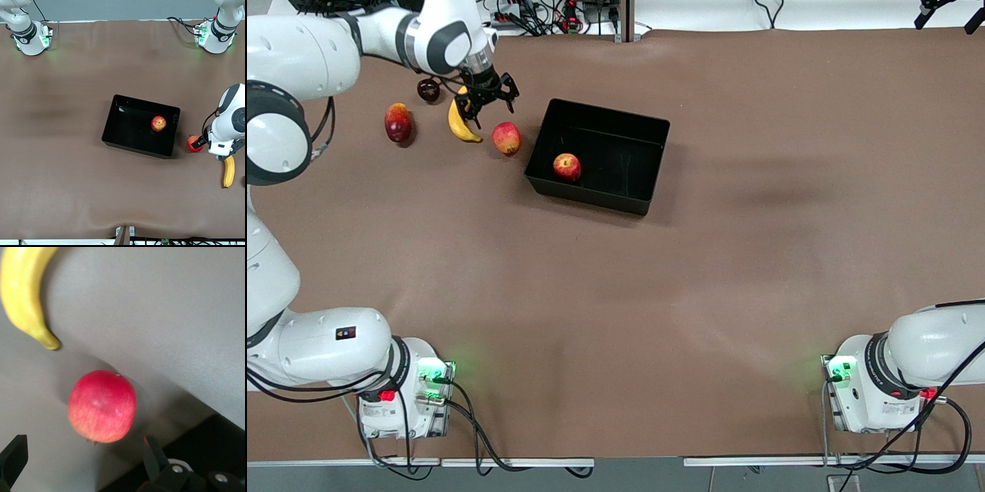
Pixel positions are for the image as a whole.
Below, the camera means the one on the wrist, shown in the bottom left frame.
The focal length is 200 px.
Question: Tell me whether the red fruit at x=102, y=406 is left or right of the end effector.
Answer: I'd say right.

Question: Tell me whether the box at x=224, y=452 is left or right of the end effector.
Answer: I'd say right.

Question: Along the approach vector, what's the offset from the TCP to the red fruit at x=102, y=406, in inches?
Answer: Approx. 1.0 inches.

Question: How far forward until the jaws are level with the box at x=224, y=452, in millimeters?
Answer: Around 32 millimeters to go.

